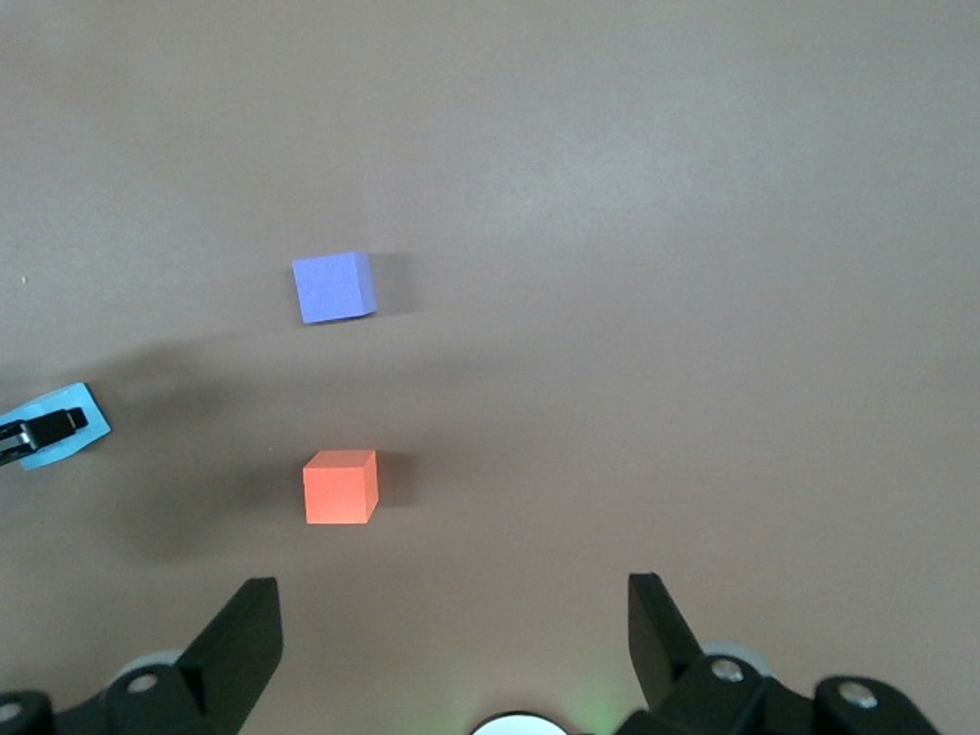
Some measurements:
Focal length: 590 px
Prompt: How much is the width of the blue block near (x=334, y=287)? (in m) Number only.
Response: 0.072

Prompt: distance from camera to the orange block near (x=339, y=475)? (in m) Number only.
Response: 0.599

